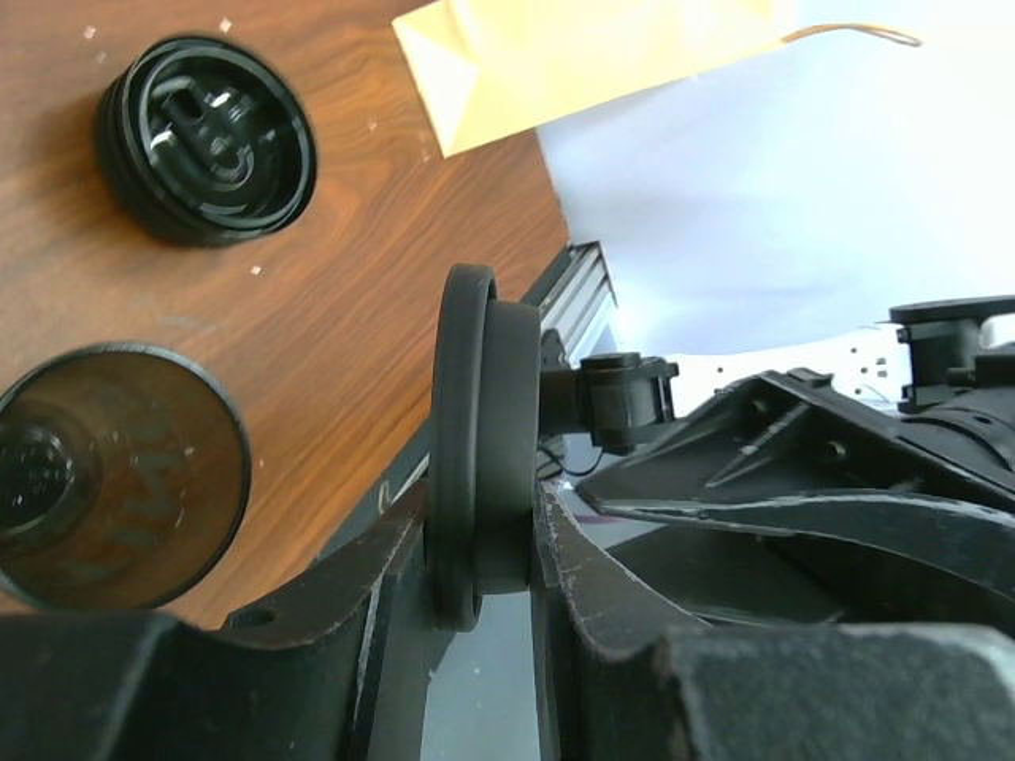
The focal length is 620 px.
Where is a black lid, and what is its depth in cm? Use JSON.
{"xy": [202, 130], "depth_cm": 28.4}
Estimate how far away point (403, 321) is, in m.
0.47
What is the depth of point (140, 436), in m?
0.26
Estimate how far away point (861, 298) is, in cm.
71.8
